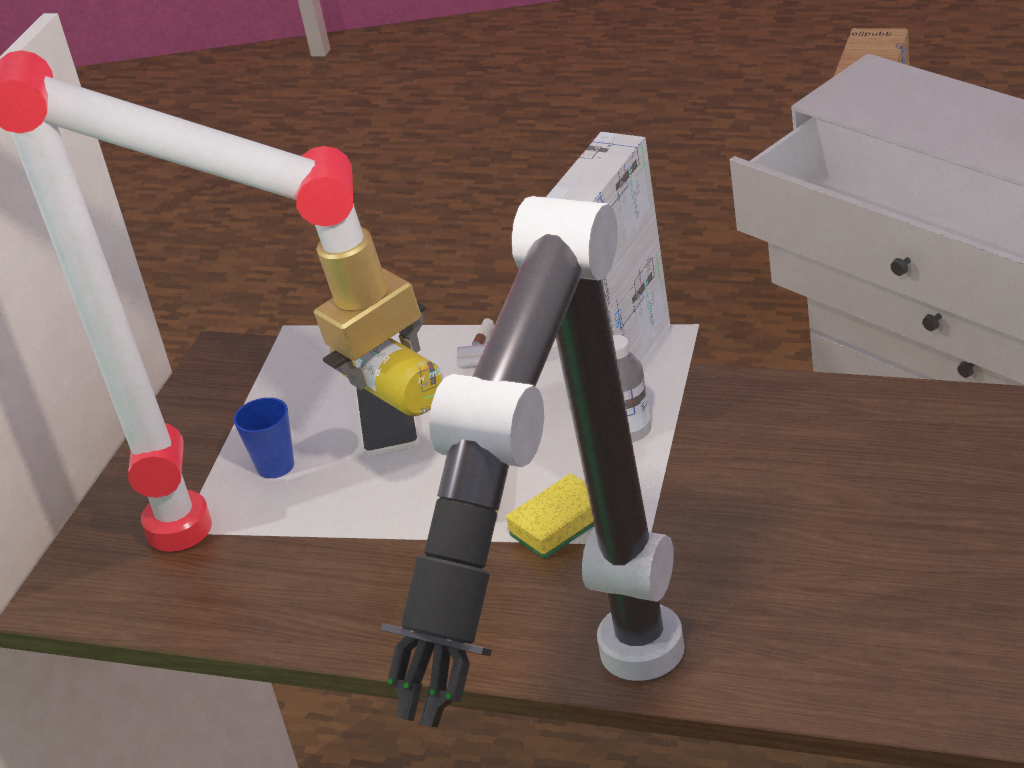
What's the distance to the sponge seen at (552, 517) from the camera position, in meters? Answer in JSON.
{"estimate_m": 2.27}
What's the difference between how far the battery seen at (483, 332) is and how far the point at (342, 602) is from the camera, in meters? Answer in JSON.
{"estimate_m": 0.35}
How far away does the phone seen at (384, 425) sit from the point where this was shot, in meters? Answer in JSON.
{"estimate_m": 2.49}
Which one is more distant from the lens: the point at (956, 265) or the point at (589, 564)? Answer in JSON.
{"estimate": "point at (956, 265)"}
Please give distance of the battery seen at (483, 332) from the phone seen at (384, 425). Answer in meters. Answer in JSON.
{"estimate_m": 0.20}
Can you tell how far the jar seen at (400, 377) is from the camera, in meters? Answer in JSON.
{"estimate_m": 2.22}
